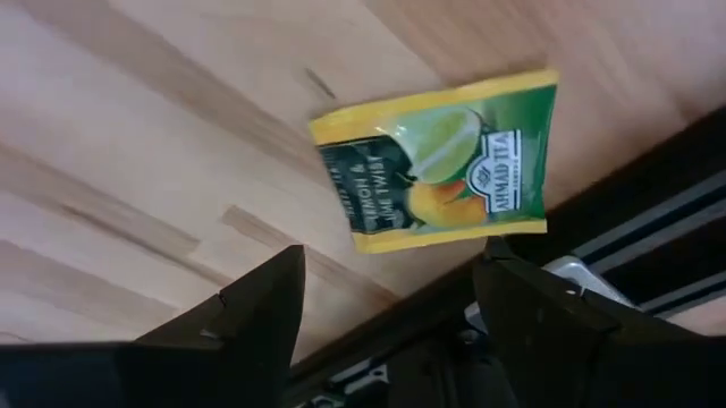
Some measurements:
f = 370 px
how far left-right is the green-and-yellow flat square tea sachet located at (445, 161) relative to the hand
Right by 0.019 m

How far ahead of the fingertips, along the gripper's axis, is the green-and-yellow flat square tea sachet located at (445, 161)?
0.029 m

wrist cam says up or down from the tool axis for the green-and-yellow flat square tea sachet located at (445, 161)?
Up

